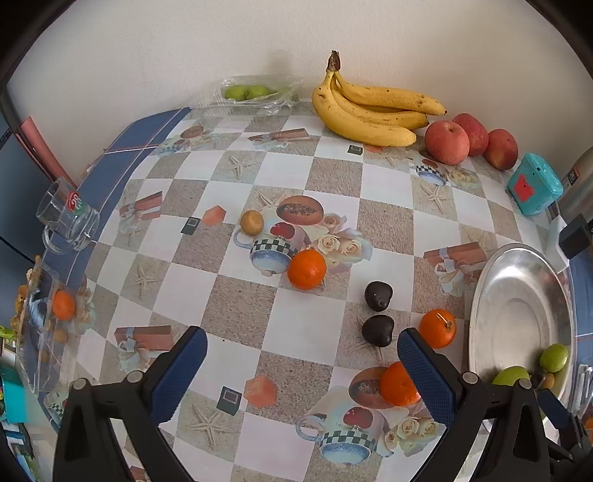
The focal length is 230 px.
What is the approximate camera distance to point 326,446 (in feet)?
0.454

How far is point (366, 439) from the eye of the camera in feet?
0.453

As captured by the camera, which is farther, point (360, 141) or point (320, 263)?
point (360, 141)

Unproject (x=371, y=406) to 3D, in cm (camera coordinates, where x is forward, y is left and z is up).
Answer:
(15.5, -6.7, -14.4)

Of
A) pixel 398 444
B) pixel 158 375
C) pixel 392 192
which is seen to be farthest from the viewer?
pixel 392 192

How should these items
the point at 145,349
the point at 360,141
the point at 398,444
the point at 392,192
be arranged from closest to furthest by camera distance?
the point at 398,444
the point at 145,349
the point at 392,192
the point at 360,141

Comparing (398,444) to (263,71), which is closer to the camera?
(398,444)

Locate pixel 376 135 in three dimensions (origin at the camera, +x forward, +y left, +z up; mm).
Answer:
(293, -114, 155)

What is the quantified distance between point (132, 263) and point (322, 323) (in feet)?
0.818

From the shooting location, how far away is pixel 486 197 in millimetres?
257

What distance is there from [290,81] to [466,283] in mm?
436

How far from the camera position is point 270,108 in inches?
12.20

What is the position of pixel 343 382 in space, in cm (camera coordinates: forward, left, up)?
(17.0, -4.1, -12.3)

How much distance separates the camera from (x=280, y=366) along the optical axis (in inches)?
7.14

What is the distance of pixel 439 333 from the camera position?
0.156 m

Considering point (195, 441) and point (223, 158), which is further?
point (223, 158)

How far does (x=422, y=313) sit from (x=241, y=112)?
453 millimetres

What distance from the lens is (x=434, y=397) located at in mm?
61

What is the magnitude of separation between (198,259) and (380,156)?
27.5cm

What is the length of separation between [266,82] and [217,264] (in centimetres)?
37.4

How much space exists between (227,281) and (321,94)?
30.2 centimetres

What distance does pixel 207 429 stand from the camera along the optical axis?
15.0cm

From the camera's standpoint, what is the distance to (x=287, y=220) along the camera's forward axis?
0.258 meters
